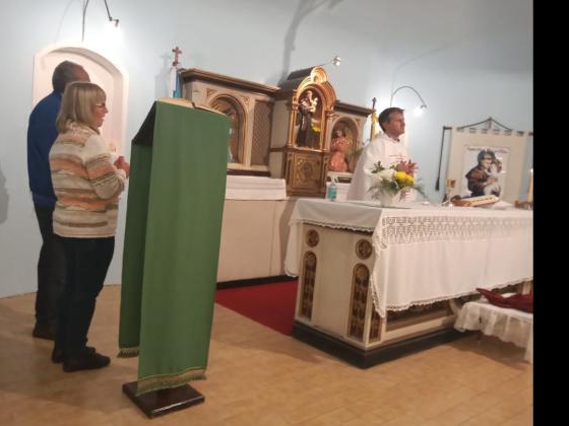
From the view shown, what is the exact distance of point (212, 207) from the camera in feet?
7.69

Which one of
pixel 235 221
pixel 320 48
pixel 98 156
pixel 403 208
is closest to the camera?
pixel 98 156

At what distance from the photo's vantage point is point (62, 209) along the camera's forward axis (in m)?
2.52

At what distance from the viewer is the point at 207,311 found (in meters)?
2.40

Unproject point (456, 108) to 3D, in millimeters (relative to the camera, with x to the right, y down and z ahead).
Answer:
(3214, -1973, 9353)

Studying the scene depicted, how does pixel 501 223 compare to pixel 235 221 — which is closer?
pixel 501 223

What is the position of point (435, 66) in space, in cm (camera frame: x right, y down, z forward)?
(258, -252, 854)

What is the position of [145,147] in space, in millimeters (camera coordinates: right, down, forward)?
(-735, -348, 2502)

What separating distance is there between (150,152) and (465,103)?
27.1 ft

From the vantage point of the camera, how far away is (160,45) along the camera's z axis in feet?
16.1

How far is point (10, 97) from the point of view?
3.91 m

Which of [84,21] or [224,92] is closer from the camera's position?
[84,21]

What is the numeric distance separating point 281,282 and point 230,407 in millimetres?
3288

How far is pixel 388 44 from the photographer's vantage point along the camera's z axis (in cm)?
746

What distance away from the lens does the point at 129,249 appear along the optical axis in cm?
250

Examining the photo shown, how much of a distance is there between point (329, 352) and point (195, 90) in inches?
122

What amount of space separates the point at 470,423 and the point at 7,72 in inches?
165

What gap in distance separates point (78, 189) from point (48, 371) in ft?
3.64

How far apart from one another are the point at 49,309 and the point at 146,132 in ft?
5.52

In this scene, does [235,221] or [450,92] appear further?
[450,92]

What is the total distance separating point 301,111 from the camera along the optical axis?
5.99 metres

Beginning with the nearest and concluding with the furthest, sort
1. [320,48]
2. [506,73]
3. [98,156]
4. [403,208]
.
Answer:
[98,156]
[403,208]
[320,48]
[506,73]

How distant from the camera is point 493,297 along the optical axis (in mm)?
3935
